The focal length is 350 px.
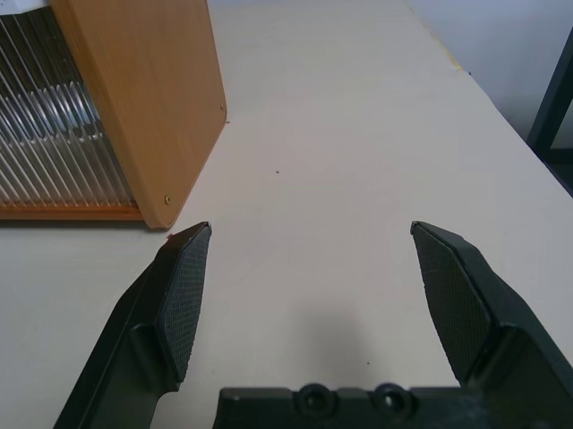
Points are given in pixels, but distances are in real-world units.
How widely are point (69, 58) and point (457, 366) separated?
199 mm

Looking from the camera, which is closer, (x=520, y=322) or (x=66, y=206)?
(x=520, y=322)

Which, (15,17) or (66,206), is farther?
(66,206)

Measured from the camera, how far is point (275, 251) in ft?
0.686

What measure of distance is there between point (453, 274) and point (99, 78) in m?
0.173

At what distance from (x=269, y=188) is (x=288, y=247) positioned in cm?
6.1

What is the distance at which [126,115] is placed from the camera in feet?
0.619

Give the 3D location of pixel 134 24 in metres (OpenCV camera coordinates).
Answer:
(-0.080, -0.104, 0.191)

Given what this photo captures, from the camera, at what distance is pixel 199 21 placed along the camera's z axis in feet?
0.900

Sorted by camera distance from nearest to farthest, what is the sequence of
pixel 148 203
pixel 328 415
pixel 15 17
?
1. pixel 328 415
2. pixel 15 17
3. pixel 148 203

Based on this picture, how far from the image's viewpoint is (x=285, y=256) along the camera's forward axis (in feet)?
0.676

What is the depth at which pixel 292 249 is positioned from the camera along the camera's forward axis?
209 millimetres

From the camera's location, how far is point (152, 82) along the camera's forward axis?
0.212 m

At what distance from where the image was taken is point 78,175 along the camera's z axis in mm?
219

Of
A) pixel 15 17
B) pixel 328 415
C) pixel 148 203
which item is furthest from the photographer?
pixel 148 203

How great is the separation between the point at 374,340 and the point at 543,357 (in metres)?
0.108

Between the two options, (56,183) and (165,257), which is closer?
(165,257)

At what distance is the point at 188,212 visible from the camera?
0.241m

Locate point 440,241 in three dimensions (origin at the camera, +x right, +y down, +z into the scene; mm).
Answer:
(40, 7, 88)

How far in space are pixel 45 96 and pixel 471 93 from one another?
1.166 ft

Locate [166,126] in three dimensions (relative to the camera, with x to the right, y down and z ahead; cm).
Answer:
(-7.5, -5.7, 22.9)

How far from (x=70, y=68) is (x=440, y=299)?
19.0 centimetres

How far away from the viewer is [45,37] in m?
0.162
